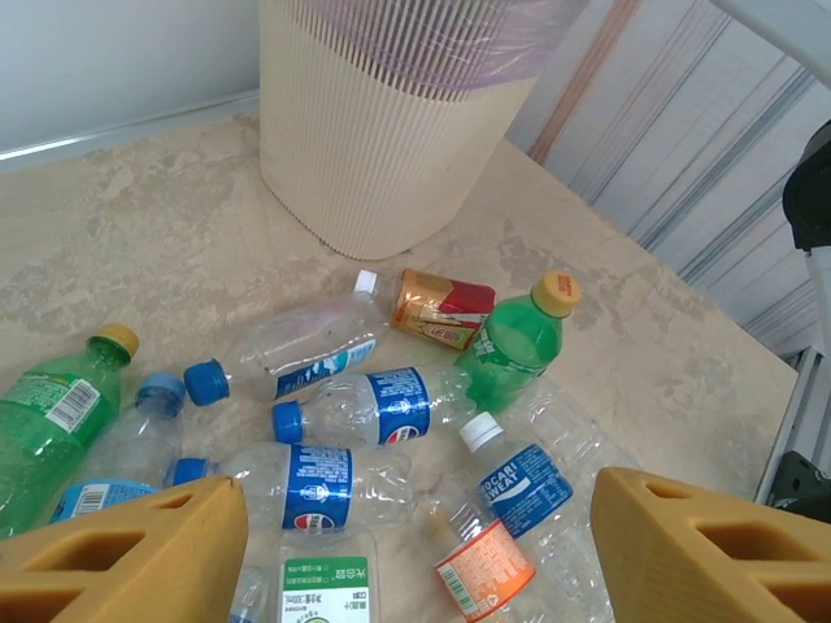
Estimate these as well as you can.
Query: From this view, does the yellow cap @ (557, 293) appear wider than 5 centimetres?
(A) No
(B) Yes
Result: A
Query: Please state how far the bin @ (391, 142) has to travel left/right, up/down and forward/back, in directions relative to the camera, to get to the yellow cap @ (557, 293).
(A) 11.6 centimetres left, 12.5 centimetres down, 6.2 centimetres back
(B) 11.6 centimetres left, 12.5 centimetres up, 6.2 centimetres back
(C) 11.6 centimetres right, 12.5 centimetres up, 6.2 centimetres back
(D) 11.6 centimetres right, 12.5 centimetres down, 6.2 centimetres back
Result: D
